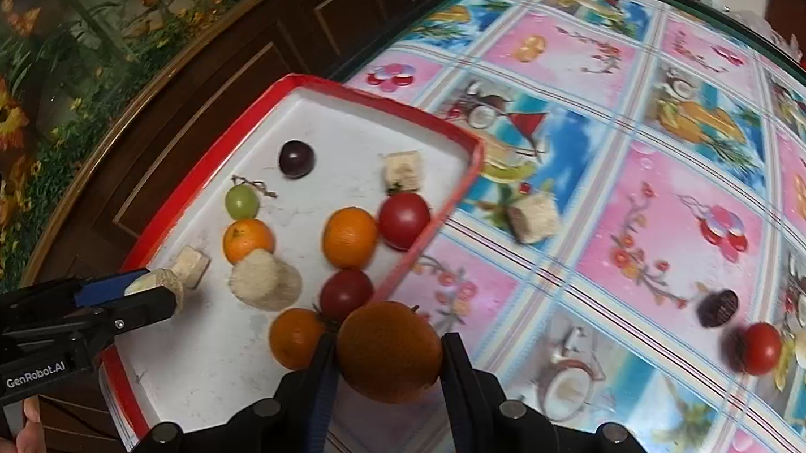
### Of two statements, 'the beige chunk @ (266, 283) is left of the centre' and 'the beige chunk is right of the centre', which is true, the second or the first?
The first.

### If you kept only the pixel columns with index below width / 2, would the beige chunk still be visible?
Yes.

